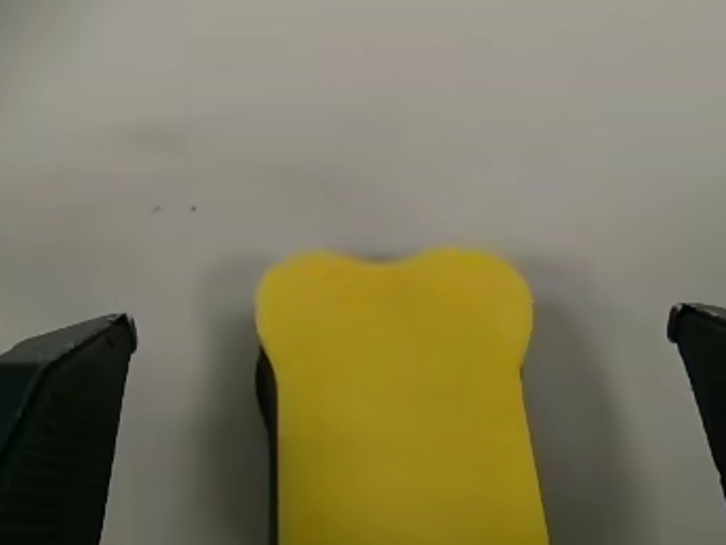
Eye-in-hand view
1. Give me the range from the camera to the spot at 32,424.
7.0 centimeters
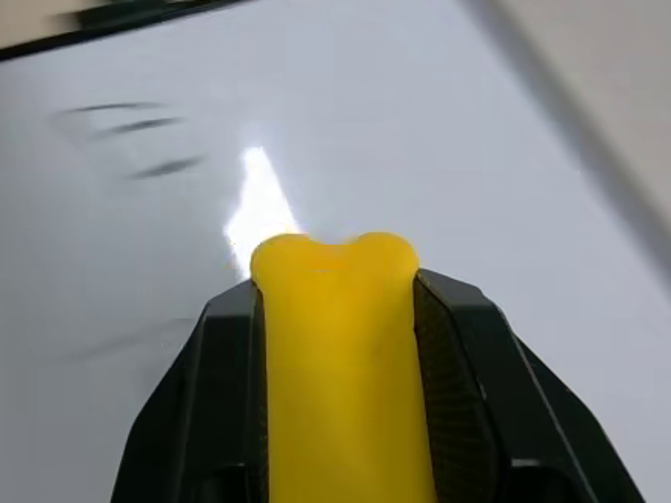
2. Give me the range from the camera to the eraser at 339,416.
8.6 centimeters
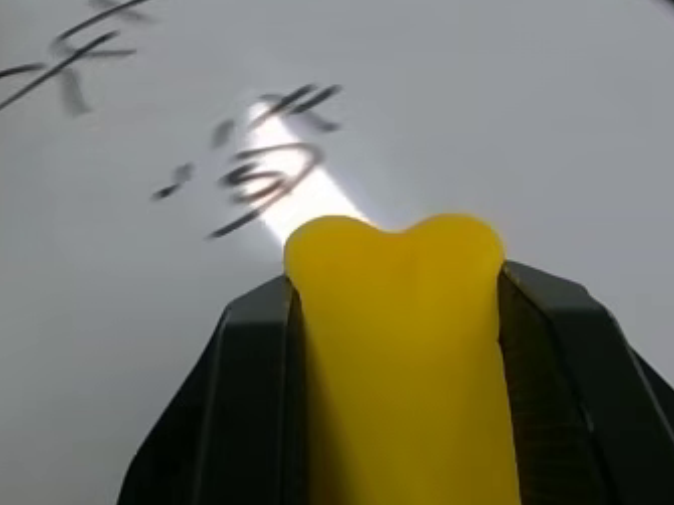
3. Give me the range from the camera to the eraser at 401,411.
9.0 centimeters
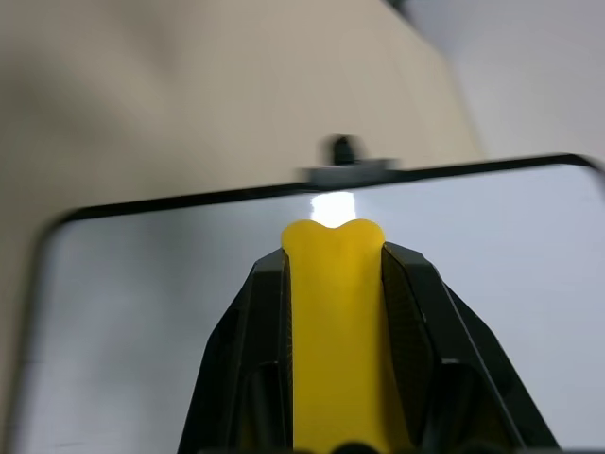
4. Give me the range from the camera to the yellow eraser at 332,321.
8.9 centimeters
